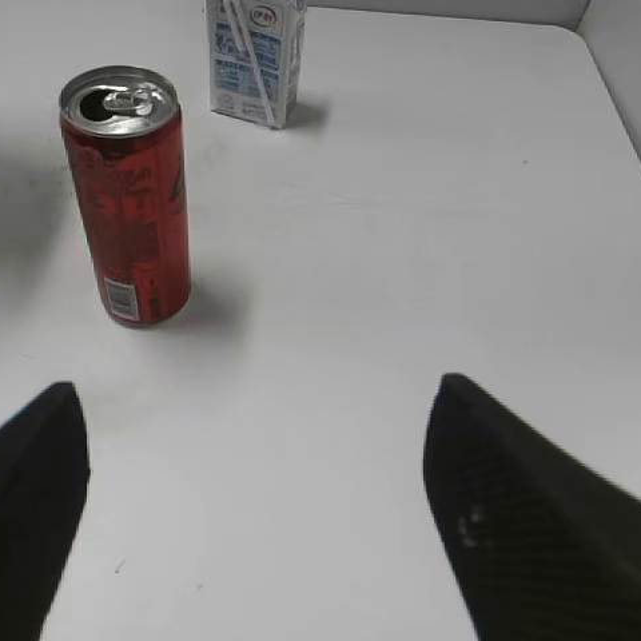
How wide should I open the fingers to get around the can at (120, 112)?
~5.2 centimetres
how long is the thing, the can at (120, 112)
~14.1 centimetres
